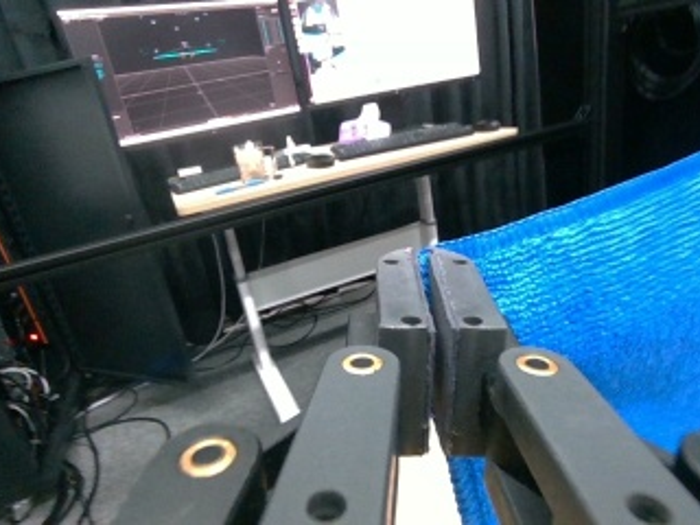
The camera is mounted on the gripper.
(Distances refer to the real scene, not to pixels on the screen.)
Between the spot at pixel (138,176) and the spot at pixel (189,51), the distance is 0.6 m.
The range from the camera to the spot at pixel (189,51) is 1.4 m.
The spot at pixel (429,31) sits 1.6 m from the camera.
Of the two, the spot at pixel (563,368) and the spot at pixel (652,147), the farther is the spot at pixel (652,147).
